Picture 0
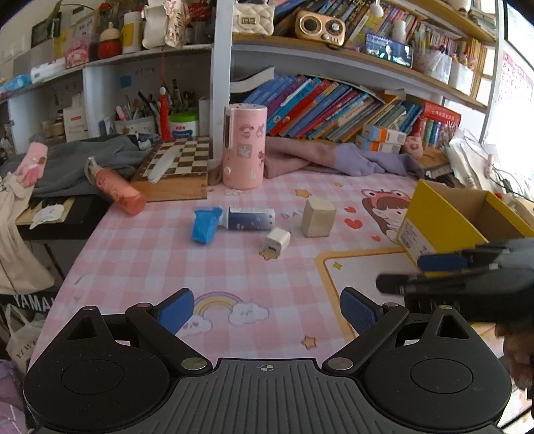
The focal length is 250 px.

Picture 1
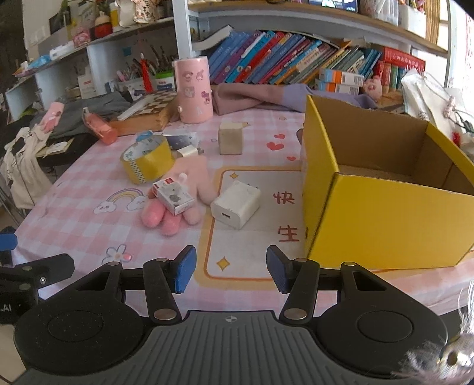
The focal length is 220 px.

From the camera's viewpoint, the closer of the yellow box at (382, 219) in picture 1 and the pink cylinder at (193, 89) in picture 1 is the yellow box.
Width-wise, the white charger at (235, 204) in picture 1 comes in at fifty-nine millimetres.
